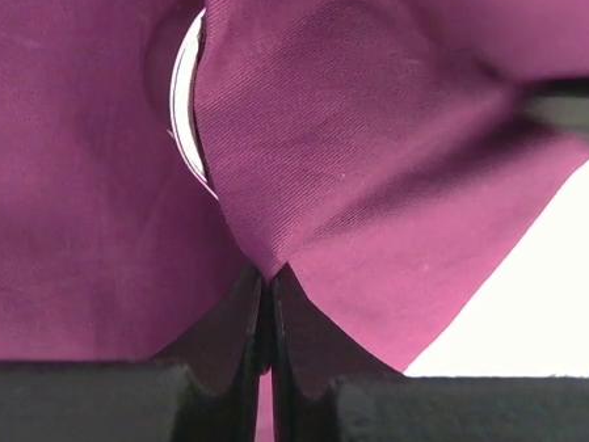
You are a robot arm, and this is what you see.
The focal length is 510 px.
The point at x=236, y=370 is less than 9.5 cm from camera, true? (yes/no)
yes
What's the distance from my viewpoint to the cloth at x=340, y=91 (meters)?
approx. 0.139 m
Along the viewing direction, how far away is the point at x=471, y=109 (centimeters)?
approx. 15.8 cm
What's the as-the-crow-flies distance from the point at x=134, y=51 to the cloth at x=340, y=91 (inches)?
approx. 2.4 in
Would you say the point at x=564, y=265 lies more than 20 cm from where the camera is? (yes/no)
yes
